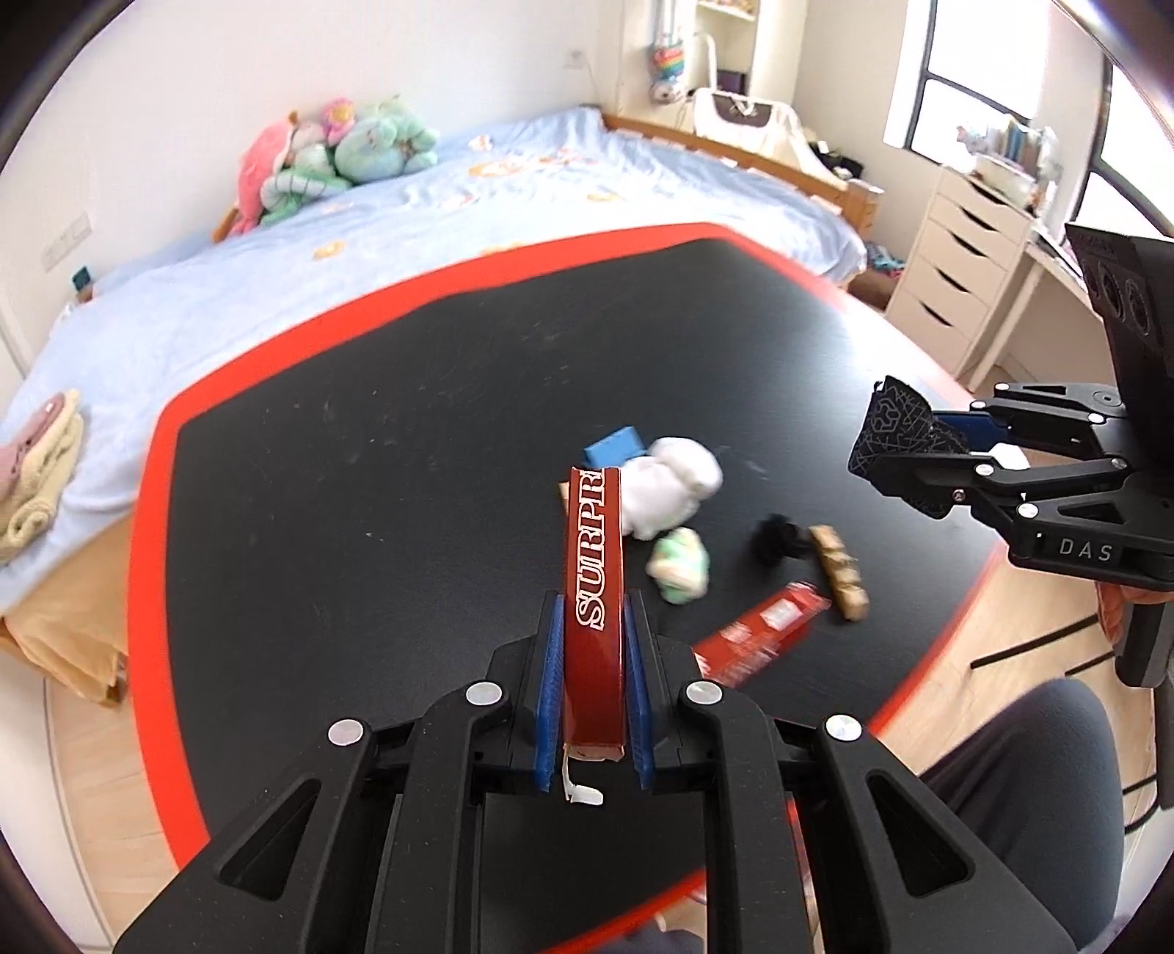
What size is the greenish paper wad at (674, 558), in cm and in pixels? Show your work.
Real size: about 3.5 cm
Opposite edges: (662, 535), (696, 598)
Apparent size = sqrt((696 - 662)^2 + (598 - 535)^2) = 72 px
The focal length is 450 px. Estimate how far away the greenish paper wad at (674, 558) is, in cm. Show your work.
Depth = focal length * real size / apparent size = 450 * 3.5 / 72 = 21.9 cm
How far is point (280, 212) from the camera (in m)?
0.781
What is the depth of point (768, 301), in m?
0.395
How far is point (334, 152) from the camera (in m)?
0.796
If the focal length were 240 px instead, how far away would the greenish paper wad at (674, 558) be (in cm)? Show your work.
Depth = focal length * real size / apparent size = 240 * 3.5 / 72 = 11.7 cm
